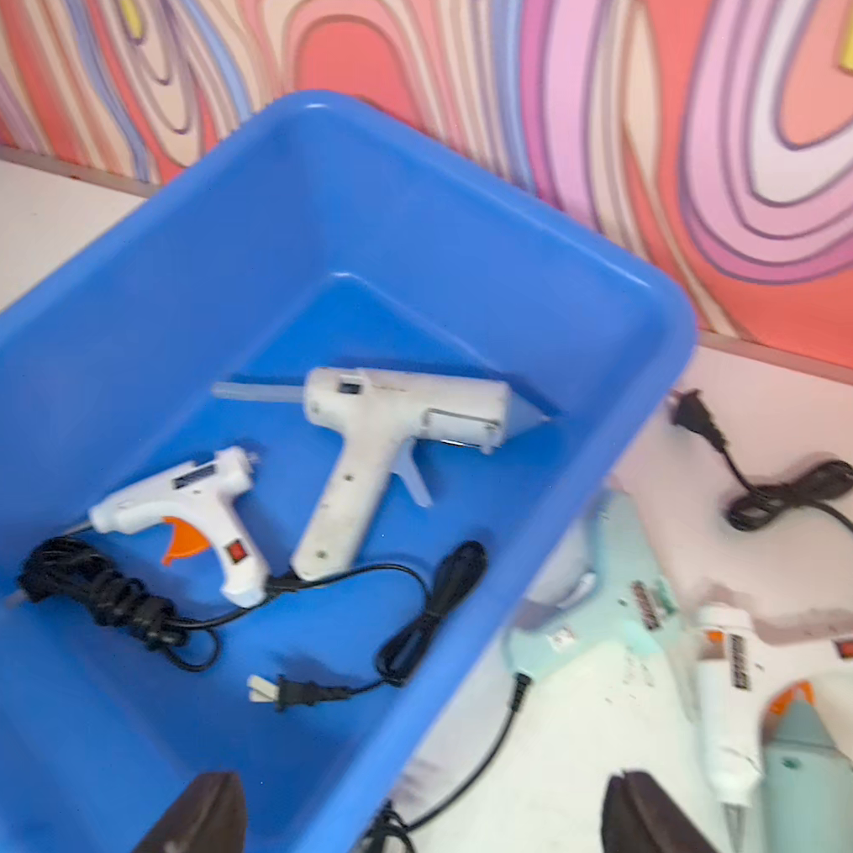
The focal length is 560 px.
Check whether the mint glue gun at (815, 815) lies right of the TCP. Yes.
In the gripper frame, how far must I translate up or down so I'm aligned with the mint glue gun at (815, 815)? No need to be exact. Down 183 mm.
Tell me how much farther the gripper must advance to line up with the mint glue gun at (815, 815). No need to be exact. 127 mm.
